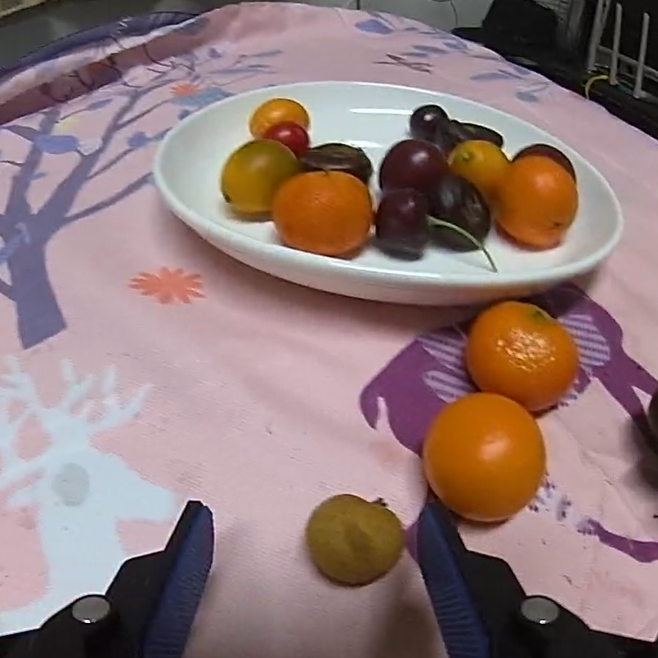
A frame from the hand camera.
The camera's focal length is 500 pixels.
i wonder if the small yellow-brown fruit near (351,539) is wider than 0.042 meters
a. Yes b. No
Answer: b
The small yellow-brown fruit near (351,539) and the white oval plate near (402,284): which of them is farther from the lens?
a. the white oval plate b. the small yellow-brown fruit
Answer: a
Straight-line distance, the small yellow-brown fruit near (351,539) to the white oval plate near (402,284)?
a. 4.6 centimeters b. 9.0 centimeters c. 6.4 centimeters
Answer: b
